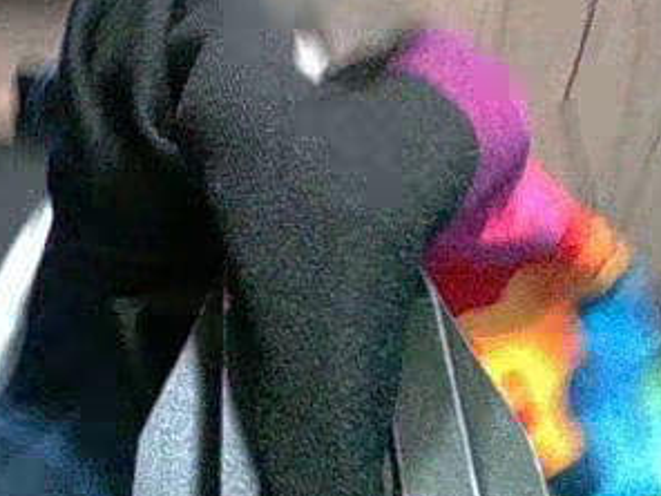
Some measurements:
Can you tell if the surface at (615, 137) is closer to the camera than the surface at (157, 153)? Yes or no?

no

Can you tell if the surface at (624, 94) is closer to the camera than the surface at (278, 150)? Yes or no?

no

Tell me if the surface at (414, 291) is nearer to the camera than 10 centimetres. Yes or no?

yes

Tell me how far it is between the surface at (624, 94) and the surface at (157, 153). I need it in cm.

~104.4 centimetres

